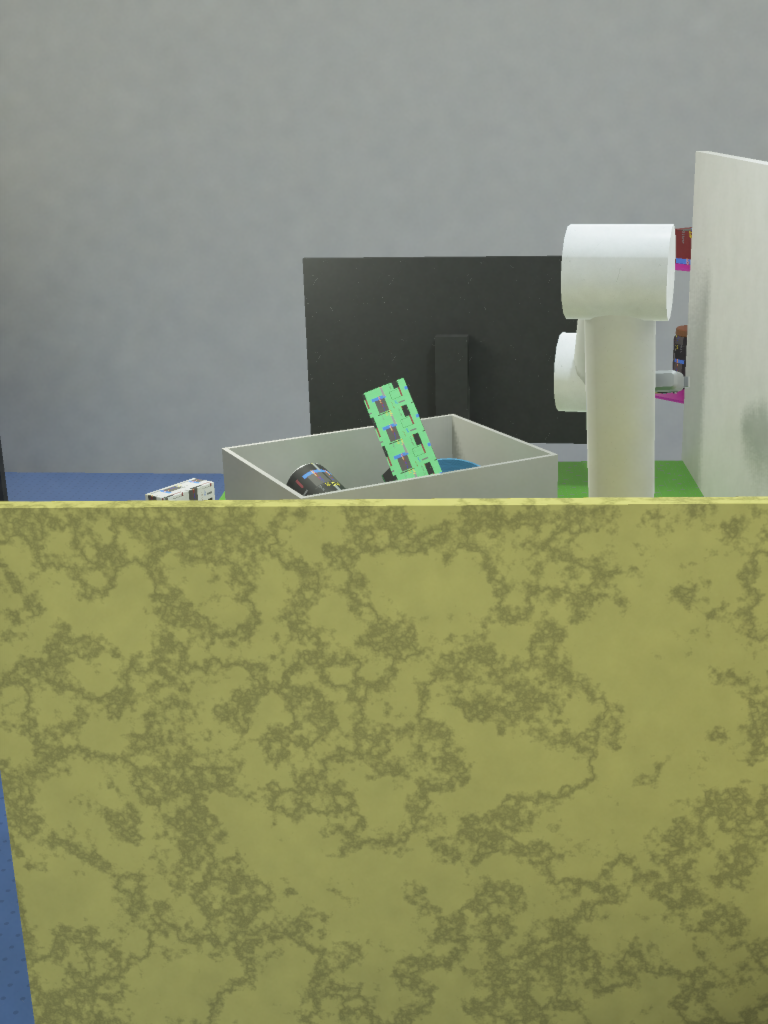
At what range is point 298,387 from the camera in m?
4.830

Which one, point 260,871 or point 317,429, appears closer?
point 260,871

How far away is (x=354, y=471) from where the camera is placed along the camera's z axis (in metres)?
1.981

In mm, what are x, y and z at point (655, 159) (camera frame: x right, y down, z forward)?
(959, -1245, 4417)

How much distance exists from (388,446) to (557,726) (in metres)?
0.671

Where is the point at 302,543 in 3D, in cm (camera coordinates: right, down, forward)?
(-7.3, 2.8, 112.2)

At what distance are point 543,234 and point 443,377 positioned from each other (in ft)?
8.479

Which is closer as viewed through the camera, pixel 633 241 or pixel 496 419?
pixel 633 241

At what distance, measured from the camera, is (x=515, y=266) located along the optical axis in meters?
2.073

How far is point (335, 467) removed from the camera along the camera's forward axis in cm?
196.4

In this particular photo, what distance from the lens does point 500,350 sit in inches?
83.49

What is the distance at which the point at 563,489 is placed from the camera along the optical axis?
7.241 feet

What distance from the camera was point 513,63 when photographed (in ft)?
14.359

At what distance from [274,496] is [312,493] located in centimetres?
11.8

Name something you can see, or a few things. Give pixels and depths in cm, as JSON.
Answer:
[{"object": "box", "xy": [401, 431], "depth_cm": 175.1}]

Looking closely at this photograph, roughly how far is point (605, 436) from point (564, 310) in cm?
16.5

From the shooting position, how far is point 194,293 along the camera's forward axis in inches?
187.67
